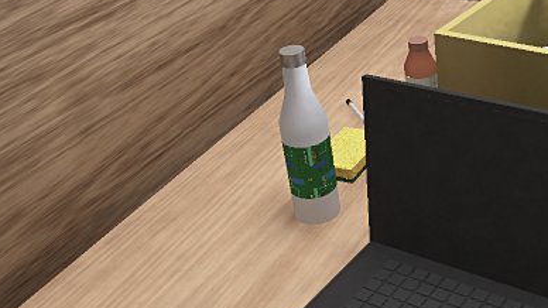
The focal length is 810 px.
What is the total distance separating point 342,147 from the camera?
1.15 meters

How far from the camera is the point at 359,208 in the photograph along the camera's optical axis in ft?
3.46

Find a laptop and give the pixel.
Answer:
[490, 281]

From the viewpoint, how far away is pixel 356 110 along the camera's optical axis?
1.27 meters

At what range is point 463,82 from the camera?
0.96 metres

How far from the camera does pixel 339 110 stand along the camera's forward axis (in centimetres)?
129.9

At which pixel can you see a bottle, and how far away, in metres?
(307, 143), 0.982 metres

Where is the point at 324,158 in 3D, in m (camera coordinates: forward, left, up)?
(1.000, -0.062, -0.006)

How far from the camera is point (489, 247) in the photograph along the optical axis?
0.86 metres

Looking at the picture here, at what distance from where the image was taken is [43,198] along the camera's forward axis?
104.8cm

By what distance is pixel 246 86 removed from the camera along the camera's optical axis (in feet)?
4.49
